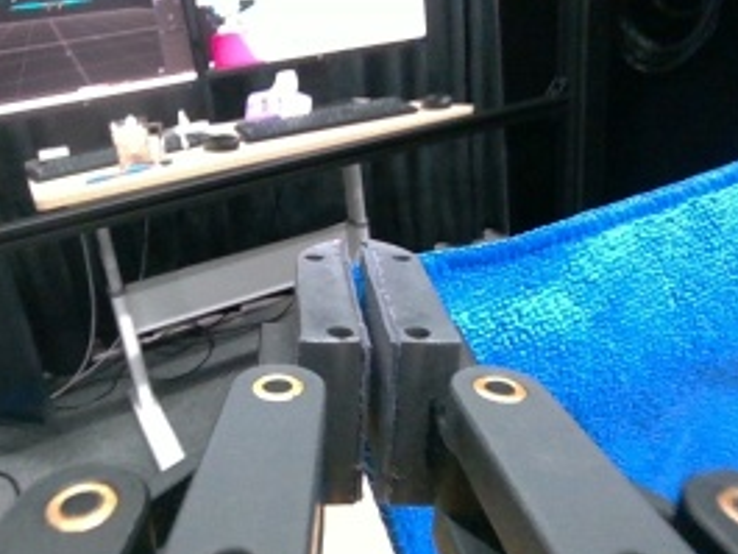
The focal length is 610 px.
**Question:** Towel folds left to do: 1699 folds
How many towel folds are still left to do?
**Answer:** There are 1699 folds left to do.

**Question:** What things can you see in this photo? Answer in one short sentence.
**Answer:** I can see a dark gripper, a blue towel, a desk with a keyboard and clutter, screens, cables and dark curtains.

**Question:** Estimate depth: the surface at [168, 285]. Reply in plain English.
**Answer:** Roughly 1.61 m.

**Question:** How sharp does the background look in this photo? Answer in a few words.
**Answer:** Slightly blurry and grainy

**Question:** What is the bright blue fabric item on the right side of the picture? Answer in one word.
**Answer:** Towel

